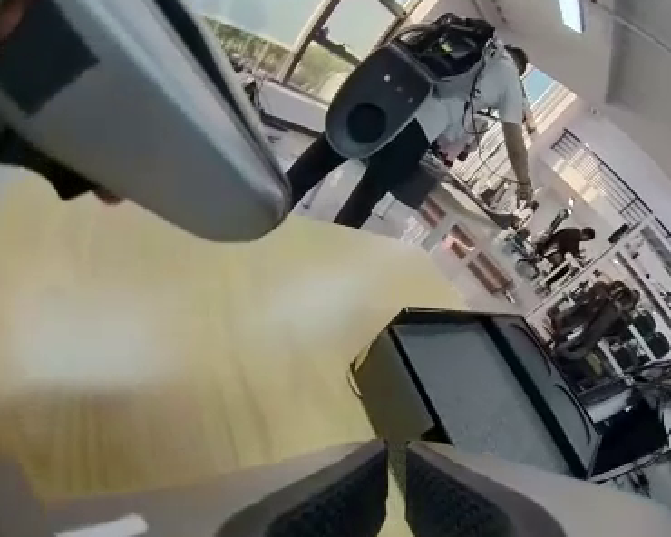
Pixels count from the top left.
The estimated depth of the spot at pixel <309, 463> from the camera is 79 mm.
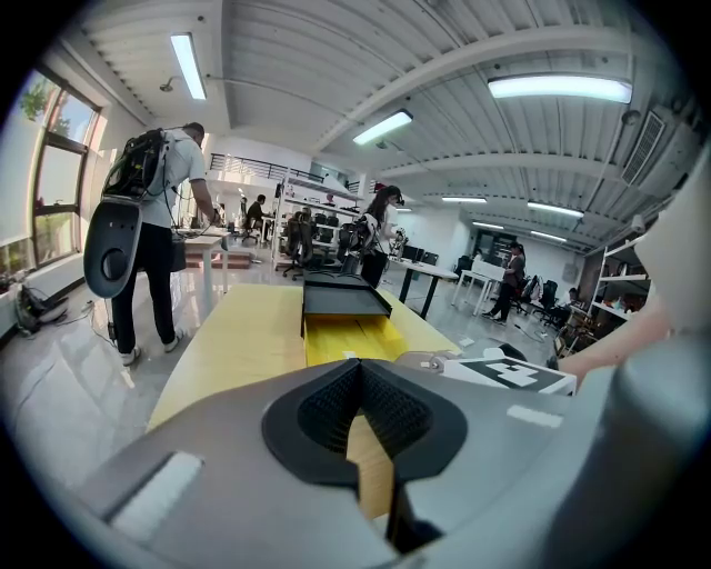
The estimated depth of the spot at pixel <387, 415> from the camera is 75 mm.
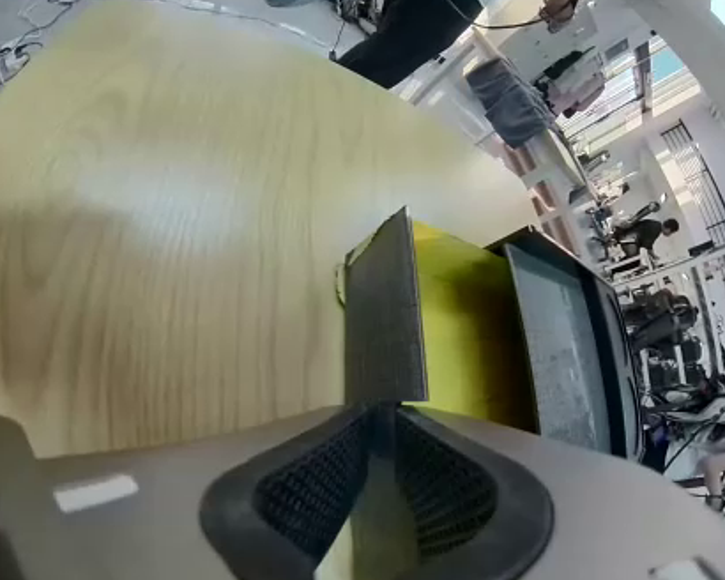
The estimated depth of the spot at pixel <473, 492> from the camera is 61 mm.
